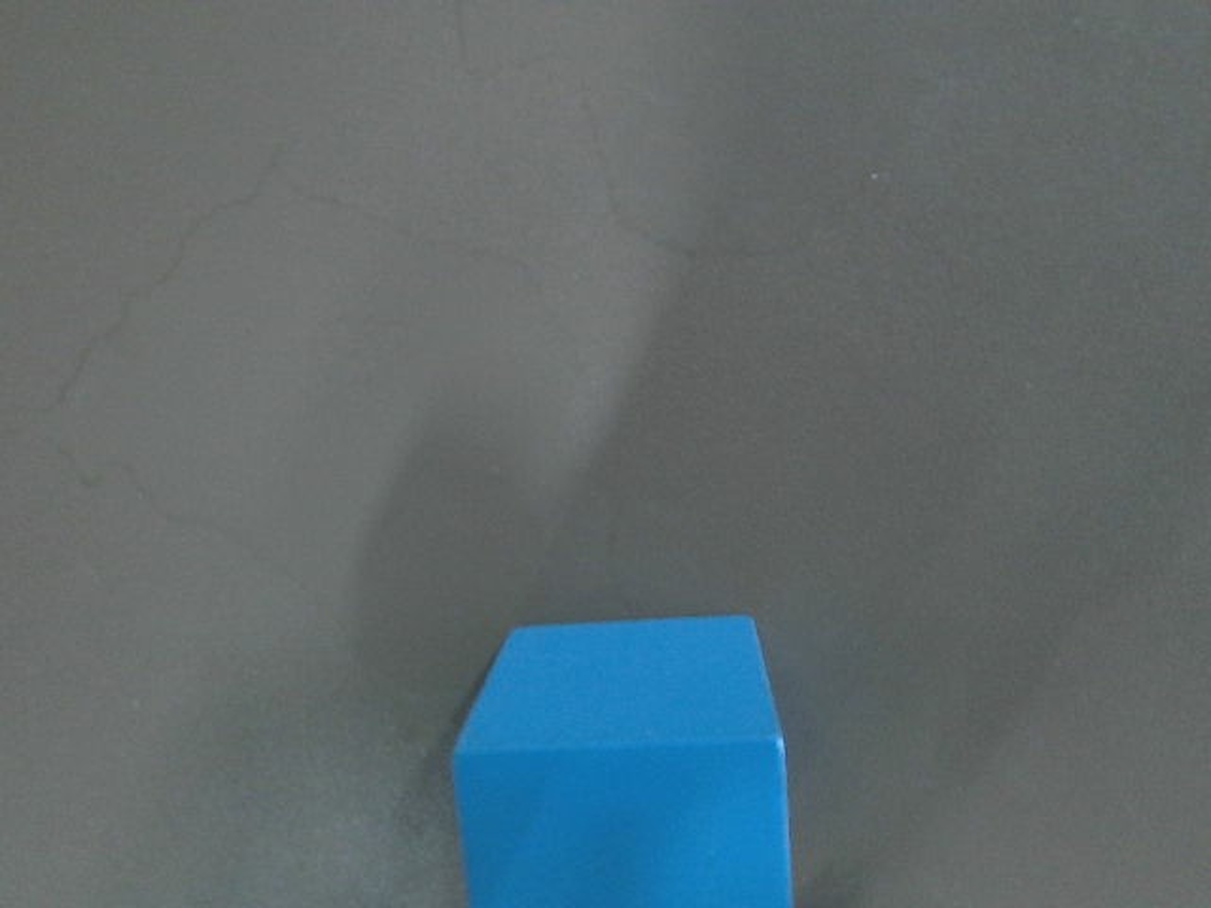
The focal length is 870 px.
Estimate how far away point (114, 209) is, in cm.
16.8
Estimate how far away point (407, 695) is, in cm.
18.1
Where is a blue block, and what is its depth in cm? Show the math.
Position in the image: (619, 765)
Opposite edges: (454, 774), (783, 760)
Apparent size = √((783 − 454)² + (774 − 760)²) = 329 px
Physical size ≈ 4.8 cm
Depth = focal length × physical size ÷ apparent size = 870 × 4.8 ÷ 329 = 12.7 cm
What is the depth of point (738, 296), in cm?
16.3
